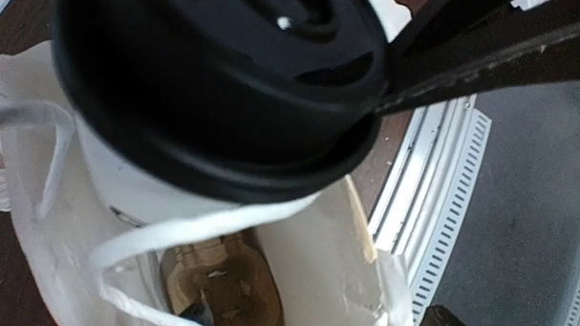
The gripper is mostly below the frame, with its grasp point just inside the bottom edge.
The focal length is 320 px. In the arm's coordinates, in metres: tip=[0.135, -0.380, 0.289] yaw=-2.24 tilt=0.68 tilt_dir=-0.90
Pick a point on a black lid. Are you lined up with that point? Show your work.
Black lid: at (220, 50)
Where the gripper would land, going straight down: (274, 258)
Error right in the picture ~ -0.025 m
Error up in the picture ~ 0.054 m
Picture right, in the arm's axes = (cos(yaw), sin(yaw)) = (cos(-2.24), sin(-2.24)) = (-0.620, -0.784)
Picture up, in the arm's axes = (-sin(yaw), cos(yaw)) = (0.784, -0.620)
Move = error right * picture right + error up * picture up = -0.025 * (-0.620, -0.784) + 0.054 * (0.784, -0.620) = (0.058, -0.014) m
Goal = tip + move = (0.135, -0.380) + (0.058, -0.014) = (0.193, -0.394) m
Distance to move = sqrt(0.058**2 + (-0.014)**2) = 0.060 m
Lined up (within 0.02 m)? 0.060 >= 0.02, so no
